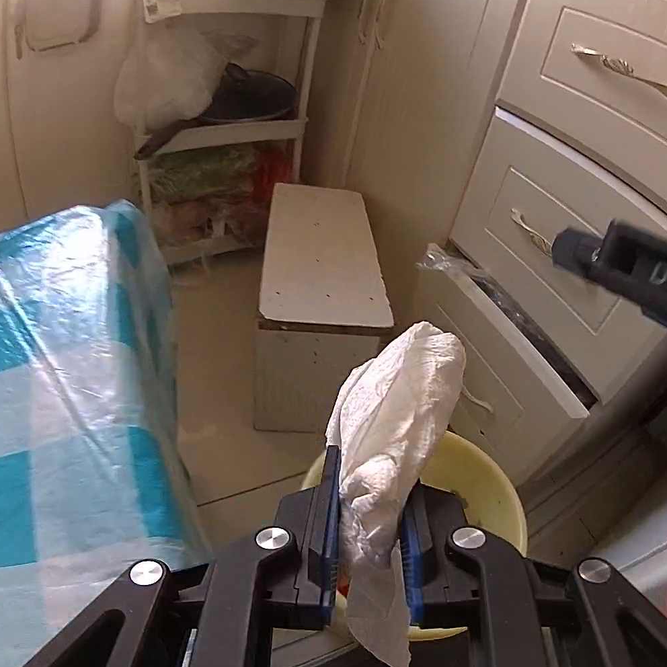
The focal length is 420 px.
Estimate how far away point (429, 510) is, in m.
0.089
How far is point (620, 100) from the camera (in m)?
0.299
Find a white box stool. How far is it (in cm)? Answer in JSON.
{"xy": [322, 307], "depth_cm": 51.1}
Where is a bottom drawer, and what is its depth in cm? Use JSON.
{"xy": [516, 410], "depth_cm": 50.6}
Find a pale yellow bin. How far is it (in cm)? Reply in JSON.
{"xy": [456, 468], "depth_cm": 44.0}
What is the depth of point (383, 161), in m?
0.694
